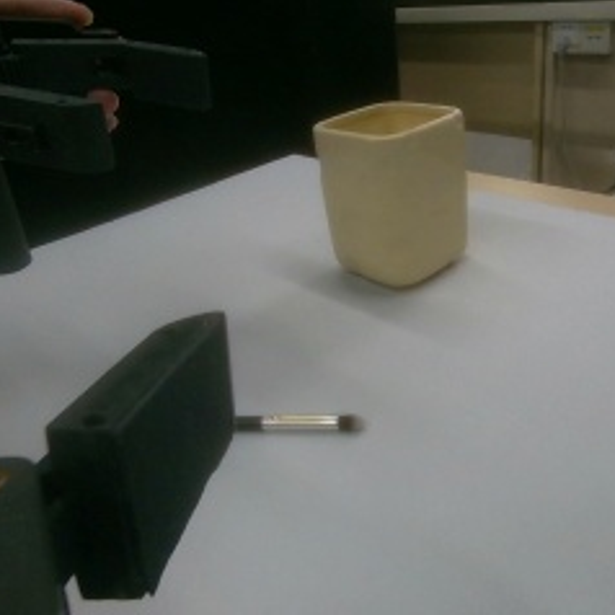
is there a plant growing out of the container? no, no plant visible
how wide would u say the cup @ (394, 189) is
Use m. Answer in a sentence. The real width of the cup @ (394, 189) is roughly 0.10 meters.
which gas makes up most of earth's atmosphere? nitrogen
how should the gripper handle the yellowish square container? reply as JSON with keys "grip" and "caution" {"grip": "close gently on opposite sides or pinch one wall at the rim", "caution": "use low force and set it down softly, it may be breakable"}
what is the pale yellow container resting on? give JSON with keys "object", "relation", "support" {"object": "pale yellow container", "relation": "on", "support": "white tabletop surface"}
